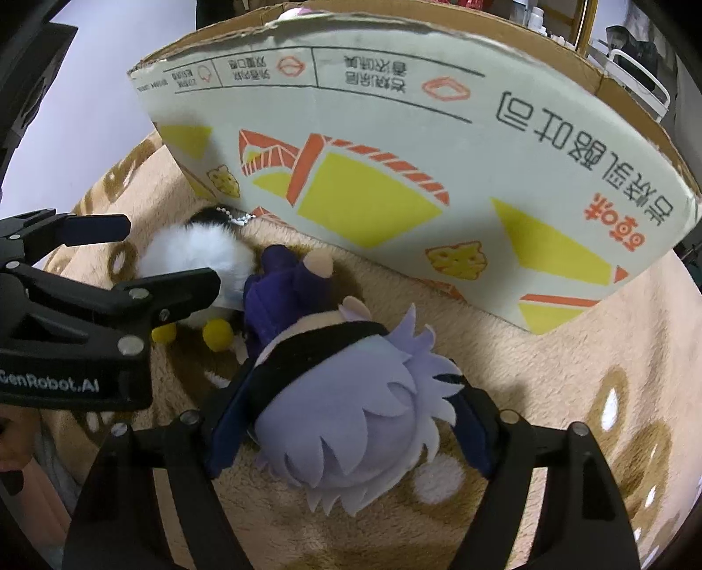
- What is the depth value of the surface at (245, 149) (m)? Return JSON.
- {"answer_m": 0.097}
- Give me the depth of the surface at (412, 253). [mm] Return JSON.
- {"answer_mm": 112}
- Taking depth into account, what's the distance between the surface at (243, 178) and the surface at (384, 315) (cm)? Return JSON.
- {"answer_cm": 9.8}
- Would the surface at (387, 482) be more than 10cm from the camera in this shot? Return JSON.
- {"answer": false}
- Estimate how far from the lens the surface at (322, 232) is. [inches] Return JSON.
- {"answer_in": 5.2}
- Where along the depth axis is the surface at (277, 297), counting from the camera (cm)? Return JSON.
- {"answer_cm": 9.9}
